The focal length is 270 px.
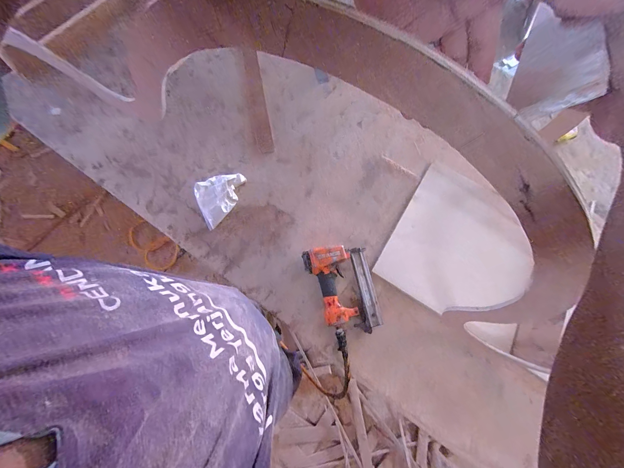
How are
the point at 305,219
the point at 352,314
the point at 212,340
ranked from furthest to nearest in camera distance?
the point at 305,219
the point at 352,314
the point at 212,340

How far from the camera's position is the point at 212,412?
19.8 centimetres

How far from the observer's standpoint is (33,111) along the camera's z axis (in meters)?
0.794

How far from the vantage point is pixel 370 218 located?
0.766 m

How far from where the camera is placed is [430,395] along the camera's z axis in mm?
641

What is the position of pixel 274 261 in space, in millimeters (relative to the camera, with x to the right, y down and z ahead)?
(-102, 75, 718)

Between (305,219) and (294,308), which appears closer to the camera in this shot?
(294,308)

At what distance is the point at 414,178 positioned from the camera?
2.699 feet

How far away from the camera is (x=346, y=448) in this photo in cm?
122.4

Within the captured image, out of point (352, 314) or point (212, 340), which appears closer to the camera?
point (212, 340)

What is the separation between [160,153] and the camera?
2.495ft

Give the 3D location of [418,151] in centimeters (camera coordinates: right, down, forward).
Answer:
(33.5, -26.1, 83.5)

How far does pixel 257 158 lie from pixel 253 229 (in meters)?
0.225

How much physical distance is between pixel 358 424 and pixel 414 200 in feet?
3.660

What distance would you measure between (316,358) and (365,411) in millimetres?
330

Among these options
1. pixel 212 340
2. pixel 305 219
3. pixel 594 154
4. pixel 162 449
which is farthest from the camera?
pixel 305 219

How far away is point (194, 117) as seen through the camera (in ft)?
2.613

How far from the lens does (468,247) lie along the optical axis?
726 millimetres

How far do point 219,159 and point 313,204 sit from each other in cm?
31.9

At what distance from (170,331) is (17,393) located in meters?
0.107

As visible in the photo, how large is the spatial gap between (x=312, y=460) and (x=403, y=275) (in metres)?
1.059

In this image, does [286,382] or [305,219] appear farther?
[305,219]

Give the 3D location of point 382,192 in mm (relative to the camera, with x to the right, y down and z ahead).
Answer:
(211, -125, 797)
